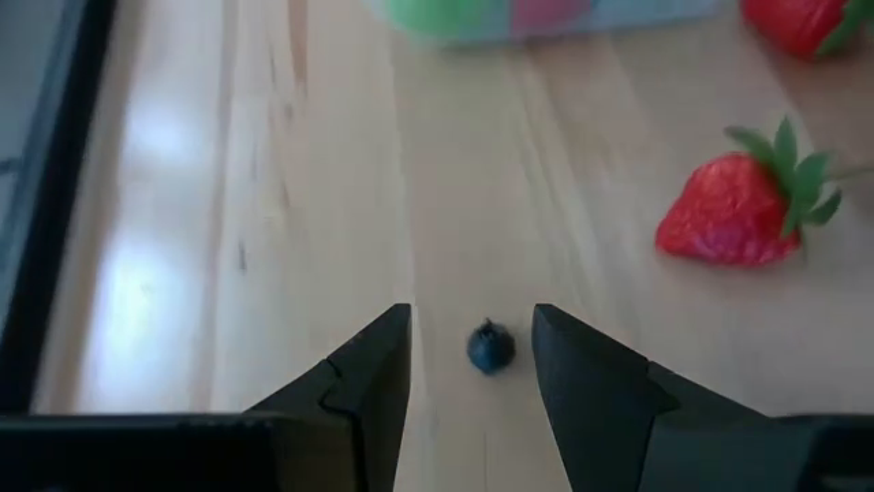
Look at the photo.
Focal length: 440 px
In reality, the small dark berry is 0.015 m wide.
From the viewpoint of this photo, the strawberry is 0.114 m away.
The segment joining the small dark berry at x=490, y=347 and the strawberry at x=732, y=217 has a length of 0.076 m.
